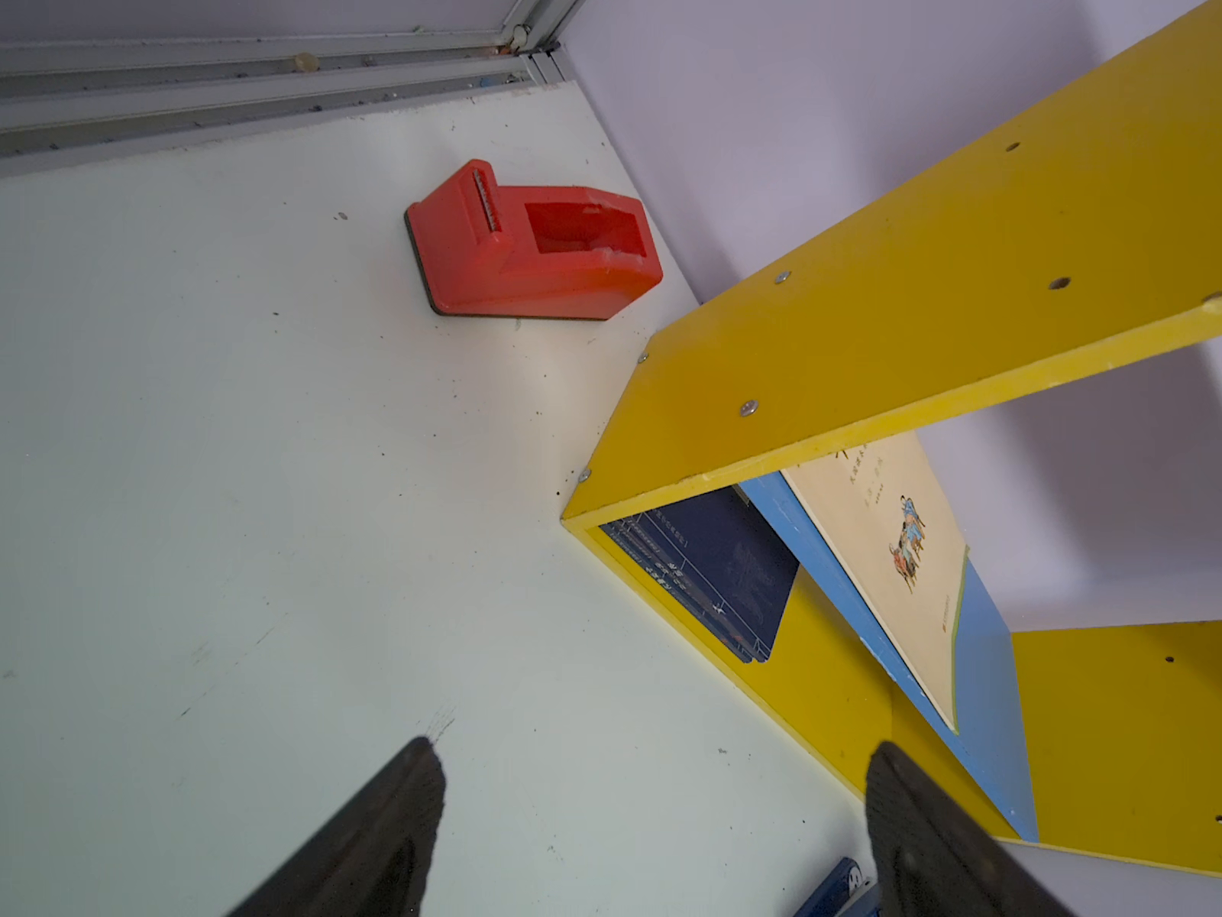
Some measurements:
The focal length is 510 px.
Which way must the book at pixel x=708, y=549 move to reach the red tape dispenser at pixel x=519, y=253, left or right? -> left
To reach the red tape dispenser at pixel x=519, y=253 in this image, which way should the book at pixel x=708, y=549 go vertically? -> up
